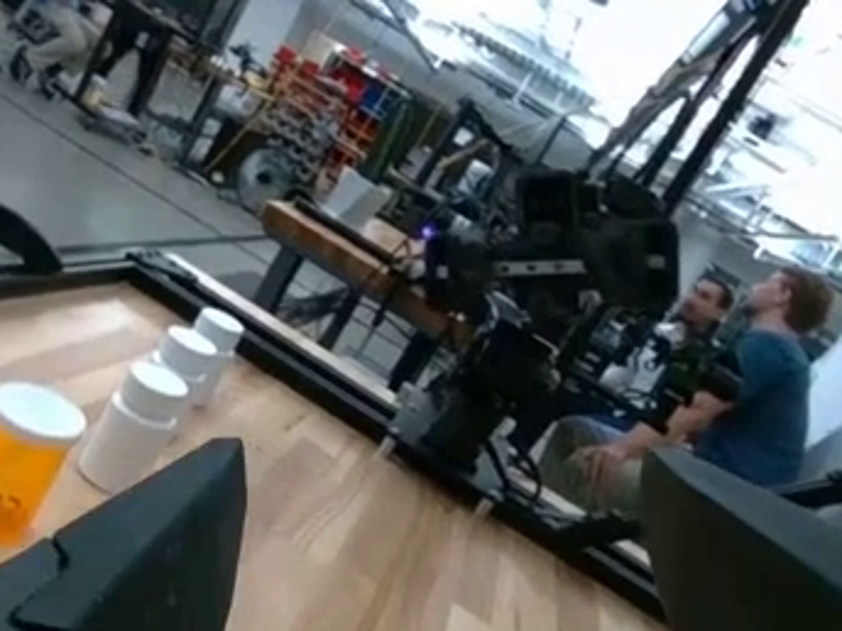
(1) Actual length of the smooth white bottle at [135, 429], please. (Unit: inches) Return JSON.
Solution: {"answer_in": 3.1}
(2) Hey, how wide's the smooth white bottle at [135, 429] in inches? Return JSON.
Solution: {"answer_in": 1.5}
